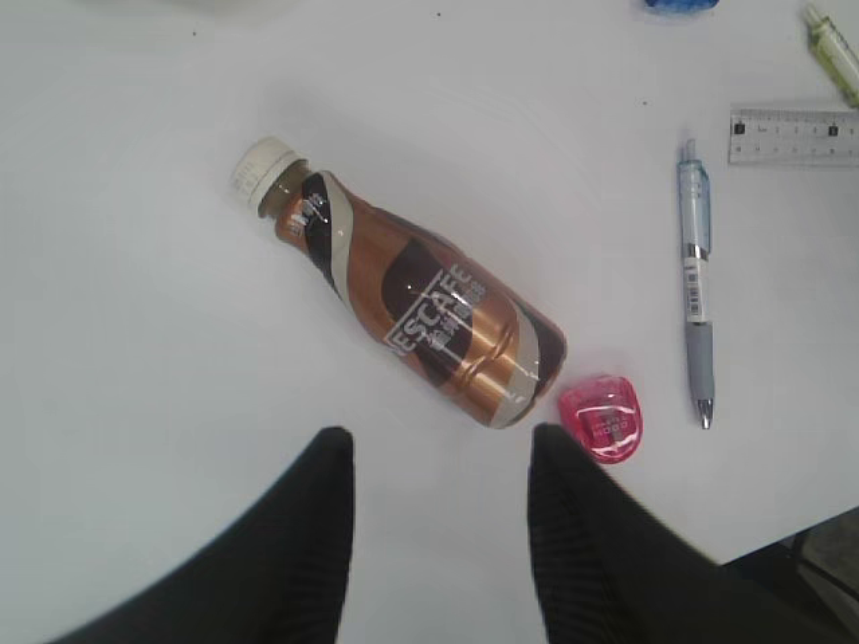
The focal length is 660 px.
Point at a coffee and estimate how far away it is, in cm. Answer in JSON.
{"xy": [404, 302], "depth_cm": 27.8}
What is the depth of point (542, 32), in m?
0.340
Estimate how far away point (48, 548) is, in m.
0.315
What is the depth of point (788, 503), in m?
0.356
